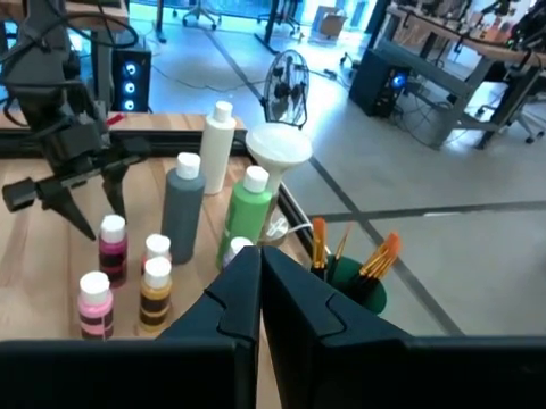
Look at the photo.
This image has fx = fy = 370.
Holding the camera still, in which sideways direction must the tall grey bottle near [184, 177] be moved to be centred in the image? -> right
Is the white bottle near [217, 136] wider than a width of 10 cm? Yes or no? -> no
Picture-wise, does getting the white bottle near [217, 136] to the tall green bottle near [250, 199] require moving it down or up? -> down
Is the tall grey bottle near [184, 177] less broad than 7 cm? Yes or no? -> yes
Hey, the place where the white bottle near [217, 136] is: how would the tall grey bottle near [184, 177] have to move to get there, in the camera's left/right, up/down and forward/back? In centimetres, please. -> 3.4 to the right; 7.4 up; 14.4 forward
